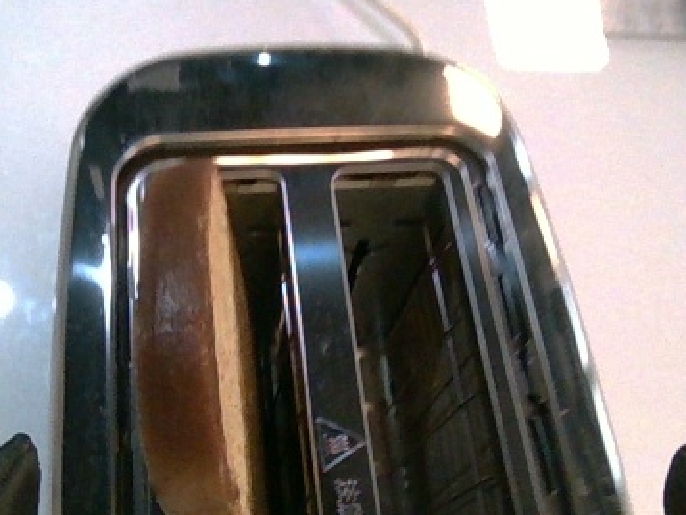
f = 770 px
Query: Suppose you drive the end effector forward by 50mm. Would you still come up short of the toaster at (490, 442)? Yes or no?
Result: Yes
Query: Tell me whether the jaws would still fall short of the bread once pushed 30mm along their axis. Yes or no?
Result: Yes
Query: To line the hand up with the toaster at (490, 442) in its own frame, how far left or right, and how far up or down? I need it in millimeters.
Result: Right by 52mm / down by 81mm
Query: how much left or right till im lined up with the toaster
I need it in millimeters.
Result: Right by 52mm
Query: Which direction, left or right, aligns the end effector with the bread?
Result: Left
